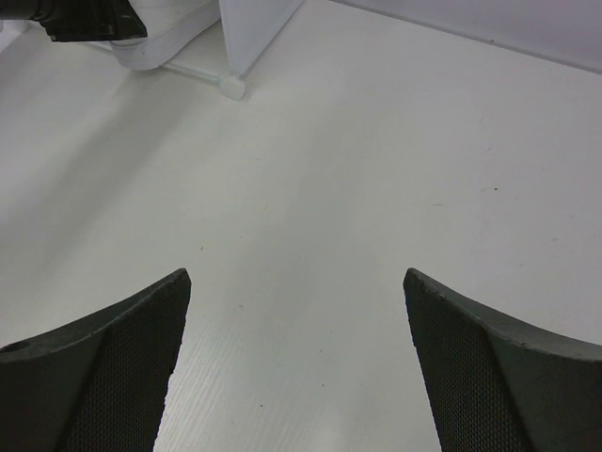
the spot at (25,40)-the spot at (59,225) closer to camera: The spot at (59,225)
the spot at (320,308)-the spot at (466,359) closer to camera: The spot at (466,359)
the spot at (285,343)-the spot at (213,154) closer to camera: The spot at (285,343)
